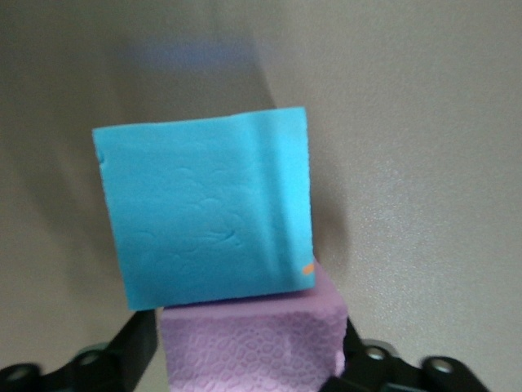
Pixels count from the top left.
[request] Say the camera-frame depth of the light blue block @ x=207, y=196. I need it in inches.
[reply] About 3.8 in.
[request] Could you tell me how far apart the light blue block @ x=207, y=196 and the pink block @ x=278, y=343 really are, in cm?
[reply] About 5.3 cm.
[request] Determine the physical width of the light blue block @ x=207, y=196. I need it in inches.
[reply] About 2.4 in.
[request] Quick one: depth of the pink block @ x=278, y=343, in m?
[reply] About 0.103 m.
